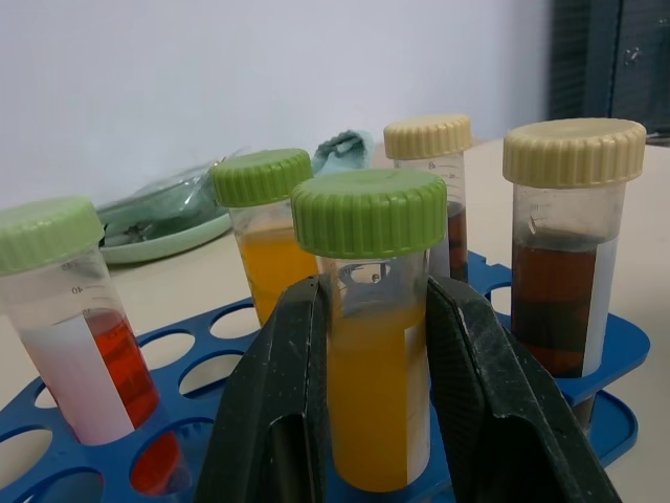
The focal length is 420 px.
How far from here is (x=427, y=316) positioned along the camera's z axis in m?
0.092

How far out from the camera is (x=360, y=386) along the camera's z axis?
0.094 metres

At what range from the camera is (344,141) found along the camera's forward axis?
22.21 inches

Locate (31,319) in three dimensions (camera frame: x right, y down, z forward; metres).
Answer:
(-0.093, 0.020, 0.123)

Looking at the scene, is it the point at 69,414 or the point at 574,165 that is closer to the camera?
the point at 574,165

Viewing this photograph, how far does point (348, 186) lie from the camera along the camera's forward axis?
0.288 feet

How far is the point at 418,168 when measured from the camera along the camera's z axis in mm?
162

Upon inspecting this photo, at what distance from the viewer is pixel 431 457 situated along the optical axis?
11.1cm

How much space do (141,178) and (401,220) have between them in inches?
22.26

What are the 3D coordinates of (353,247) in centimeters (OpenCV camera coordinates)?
(0.3, -0.1, 8.1)

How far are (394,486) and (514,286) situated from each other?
0.071 meters

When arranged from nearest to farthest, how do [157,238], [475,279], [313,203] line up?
1. [313,203]
2. [475,279]
3. [157,238]

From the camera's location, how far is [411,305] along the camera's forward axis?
0.089m

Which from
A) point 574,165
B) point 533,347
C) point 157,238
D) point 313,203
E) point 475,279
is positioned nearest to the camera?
point 313,203

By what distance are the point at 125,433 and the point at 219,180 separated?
91mm

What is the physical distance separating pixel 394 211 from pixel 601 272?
7.7cm

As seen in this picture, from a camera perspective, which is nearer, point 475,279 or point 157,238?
point 475,279

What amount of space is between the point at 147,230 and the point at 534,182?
415mm

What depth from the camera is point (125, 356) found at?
0.461ft

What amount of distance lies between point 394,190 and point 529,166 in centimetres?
5.1

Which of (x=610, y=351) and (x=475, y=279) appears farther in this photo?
(x=475, y=279)

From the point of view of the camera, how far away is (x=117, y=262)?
1.329 ft

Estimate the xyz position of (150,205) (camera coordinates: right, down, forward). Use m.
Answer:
(-0.195, -0.049, 0.426)
